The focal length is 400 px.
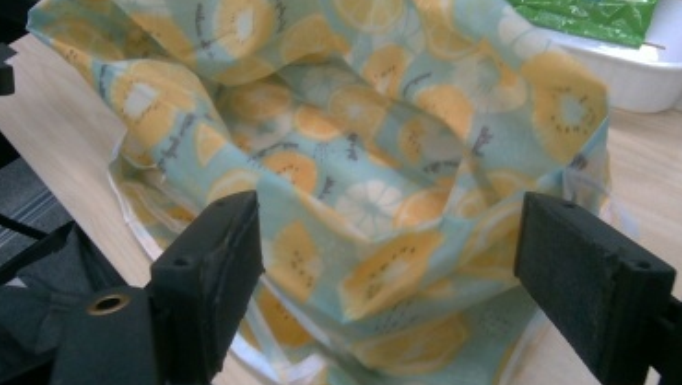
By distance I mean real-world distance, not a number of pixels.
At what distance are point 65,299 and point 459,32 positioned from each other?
1.069ft

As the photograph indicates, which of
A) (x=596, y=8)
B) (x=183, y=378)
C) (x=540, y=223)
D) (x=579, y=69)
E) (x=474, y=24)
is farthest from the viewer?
(x=596, y=8)

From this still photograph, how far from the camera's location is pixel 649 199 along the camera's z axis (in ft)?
0.676

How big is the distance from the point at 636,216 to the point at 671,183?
0.030m

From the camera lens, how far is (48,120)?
0.371 metres

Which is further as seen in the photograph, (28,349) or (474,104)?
(28,349)

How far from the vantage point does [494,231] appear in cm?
11.8

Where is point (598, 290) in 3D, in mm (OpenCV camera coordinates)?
(46, 18, 71)

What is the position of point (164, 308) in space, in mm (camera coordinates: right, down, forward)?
(-29, 19, 67)

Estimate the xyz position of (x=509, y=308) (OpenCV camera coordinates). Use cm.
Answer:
(7.1, 4.9, 16.7)

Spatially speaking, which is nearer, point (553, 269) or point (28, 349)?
point (553, 269)

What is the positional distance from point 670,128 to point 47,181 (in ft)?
1.438

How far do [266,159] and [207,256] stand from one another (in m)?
0.210

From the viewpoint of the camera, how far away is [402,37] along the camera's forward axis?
215 millimetres

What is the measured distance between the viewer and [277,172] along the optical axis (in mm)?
267

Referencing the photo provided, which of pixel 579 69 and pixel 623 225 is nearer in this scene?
pixel 579 69

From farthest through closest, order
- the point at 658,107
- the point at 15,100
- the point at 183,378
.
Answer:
the point at 15,100 → the point at 658,107 → the point at 183,378

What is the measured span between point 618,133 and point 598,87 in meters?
0.131

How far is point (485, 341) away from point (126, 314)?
0.151 meters

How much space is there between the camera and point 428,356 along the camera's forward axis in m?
0.172

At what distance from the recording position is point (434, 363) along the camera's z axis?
0.172 meters

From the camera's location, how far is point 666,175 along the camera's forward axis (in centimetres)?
21.2

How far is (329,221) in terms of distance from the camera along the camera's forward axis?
0.140 m
